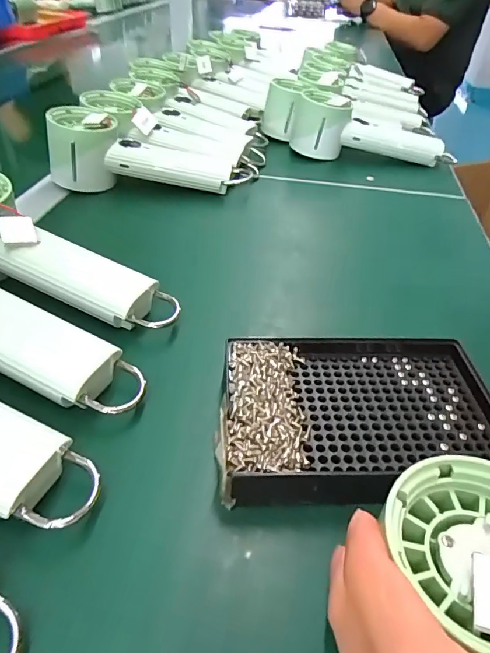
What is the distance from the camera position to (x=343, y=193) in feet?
1.59

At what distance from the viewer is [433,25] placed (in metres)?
1.42

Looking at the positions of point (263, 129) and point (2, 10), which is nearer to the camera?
point (263, 129)

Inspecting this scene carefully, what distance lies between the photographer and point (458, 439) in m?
0.23

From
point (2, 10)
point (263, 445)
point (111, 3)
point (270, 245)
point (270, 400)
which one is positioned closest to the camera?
point (263, 445)

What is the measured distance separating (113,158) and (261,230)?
0.16 metres

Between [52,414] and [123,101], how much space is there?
398mm

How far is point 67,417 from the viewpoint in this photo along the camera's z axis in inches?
9.35

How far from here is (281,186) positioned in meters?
0.49

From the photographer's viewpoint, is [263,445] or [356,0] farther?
[356,0]

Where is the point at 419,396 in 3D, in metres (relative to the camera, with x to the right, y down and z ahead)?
(0.094, 0.038, 0.247)

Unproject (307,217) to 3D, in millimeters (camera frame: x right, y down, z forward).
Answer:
(60, -103, 433)

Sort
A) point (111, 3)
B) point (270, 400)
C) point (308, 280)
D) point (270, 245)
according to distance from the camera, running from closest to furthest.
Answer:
point (270, 400) → point (308, 280) → point (270, 245) → point (111, 3)

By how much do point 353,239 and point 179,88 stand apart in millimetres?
343

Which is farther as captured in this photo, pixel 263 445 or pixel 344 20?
pixel 344 20

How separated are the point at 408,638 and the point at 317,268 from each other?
280 mm

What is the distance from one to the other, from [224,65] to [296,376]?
2.098 feet

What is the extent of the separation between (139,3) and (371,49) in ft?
2.73

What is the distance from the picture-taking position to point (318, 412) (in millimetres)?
234

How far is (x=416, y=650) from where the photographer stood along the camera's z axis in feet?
0.37

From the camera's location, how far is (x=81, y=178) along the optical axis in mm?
434

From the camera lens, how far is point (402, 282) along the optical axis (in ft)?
1.20

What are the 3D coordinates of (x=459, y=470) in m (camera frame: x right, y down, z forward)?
(0.077, 0.052, 0.163)
